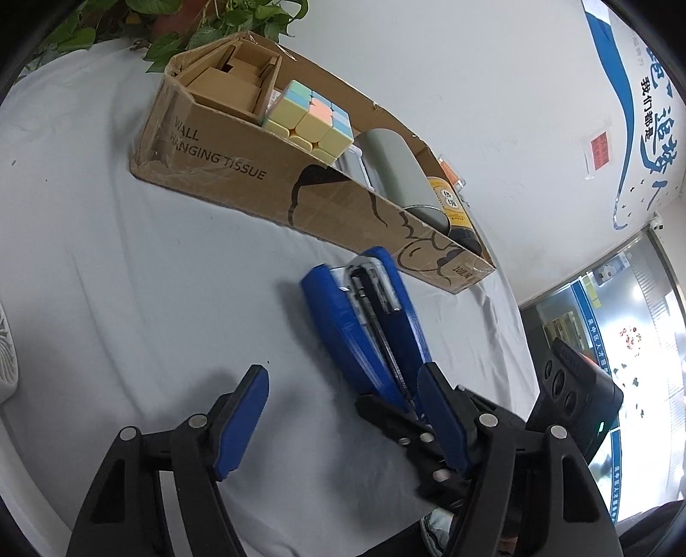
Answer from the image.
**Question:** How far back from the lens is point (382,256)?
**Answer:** Approximately 18.9 cm

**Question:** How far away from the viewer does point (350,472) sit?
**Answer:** Approximately 15.3 cm

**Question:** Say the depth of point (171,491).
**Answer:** Approximately 8.3 cm

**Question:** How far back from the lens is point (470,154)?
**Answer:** Approximately 74.8 cm

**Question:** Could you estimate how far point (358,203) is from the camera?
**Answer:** Approximately 20.8 cm

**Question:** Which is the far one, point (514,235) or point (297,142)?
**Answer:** Point (514,235)

